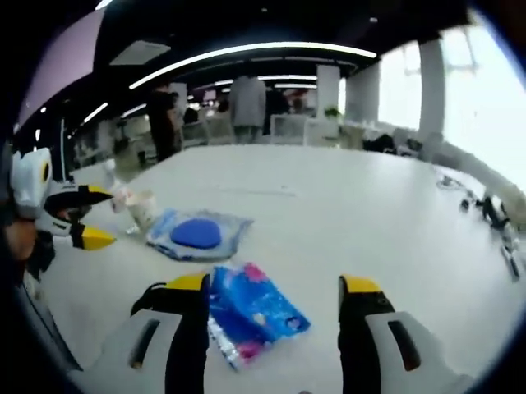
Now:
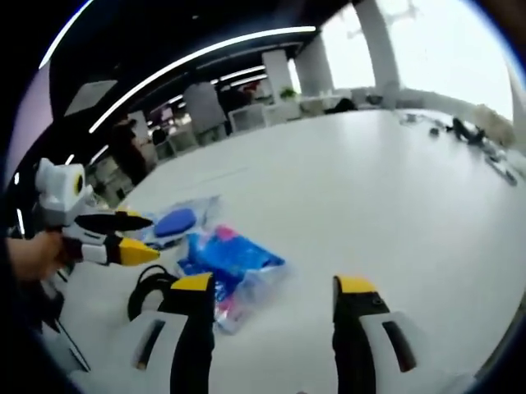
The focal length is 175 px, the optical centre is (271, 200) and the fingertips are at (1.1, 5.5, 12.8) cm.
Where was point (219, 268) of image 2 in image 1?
[244, 314]
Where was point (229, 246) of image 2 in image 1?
[256, 290]
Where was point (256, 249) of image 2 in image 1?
[282, 299]
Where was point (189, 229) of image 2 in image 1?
[213, 250]
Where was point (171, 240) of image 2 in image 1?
[190, 255]
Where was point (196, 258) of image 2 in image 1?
[221, 296]
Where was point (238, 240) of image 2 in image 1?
[266, 284]
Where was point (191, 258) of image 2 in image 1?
[215, 294]
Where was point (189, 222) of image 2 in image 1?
[215, 241]
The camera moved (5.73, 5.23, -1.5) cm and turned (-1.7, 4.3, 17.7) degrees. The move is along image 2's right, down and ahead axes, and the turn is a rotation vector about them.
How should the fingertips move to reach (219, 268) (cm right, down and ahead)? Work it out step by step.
In image 1: (244, 314)
Lens distortion: too large to triangulate
Estimated depth ≈ 16.9 cm
Right of the camera ≈ -5.4 cm
Down from the camera ≈ 7.2 cm
Offset = (right, down, depth) - fingertips = (-5.4, 7.2, 16.9) - (1.1, 5.5, 12.8) = (-6.5, 1.7, 4.1) cm
Between the fingers? no
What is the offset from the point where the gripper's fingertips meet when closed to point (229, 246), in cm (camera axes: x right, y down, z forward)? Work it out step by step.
In image 1: (256, 290)
Lens distortion: too large to triangulate
Estimated depth ≈ 22.4 cm
Right of the camera ≈ -5.6 cm
Down from the camera ≈ 6.3 cm
Offset = (right, down, depth) - fingertips = (-5.6, 6.3, 22.4) - (1.1, 5.5, 12.8) = (-6.7, 0.8, 9.6) cm
Between the fingers? no
